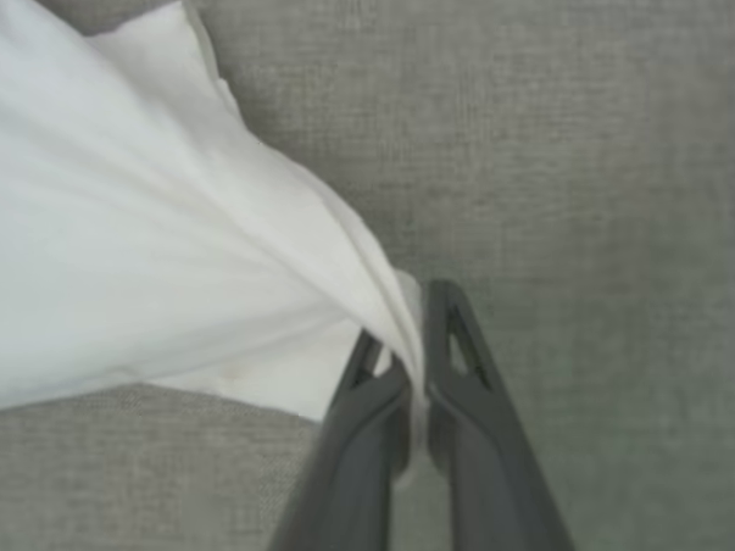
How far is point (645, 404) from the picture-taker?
12.8 centimetres

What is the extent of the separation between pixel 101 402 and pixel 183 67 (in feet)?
0.271

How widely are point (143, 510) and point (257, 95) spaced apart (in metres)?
0.104

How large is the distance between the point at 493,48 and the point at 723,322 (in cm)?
8.2

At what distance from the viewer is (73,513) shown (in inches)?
5.94

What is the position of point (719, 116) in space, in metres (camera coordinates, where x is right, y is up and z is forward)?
(0.080, 0.036, 0.127)

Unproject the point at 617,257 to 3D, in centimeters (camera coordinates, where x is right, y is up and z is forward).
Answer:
(5.6, 0.4, 13.0)

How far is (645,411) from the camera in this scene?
0.128 m

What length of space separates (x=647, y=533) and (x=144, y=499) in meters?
0.118

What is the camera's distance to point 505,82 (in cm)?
13.5

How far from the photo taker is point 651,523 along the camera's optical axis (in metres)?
0.127

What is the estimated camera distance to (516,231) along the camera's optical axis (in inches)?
5.26

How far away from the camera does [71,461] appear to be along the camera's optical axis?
0.150 meters

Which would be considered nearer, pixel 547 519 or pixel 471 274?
pixel 547 519

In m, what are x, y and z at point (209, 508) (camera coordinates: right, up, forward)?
(-0.038, -0.056, 0.145)

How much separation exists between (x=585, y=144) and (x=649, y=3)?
3.6cm

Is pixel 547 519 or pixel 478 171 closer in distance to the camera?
pixel 547 519

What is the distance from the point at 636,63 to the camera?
0.427 feet

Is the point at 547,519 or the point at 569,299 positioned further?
the point at 569,299

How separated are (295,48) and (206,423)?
0.092m

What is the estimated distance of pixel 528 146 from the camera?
134 millimetres
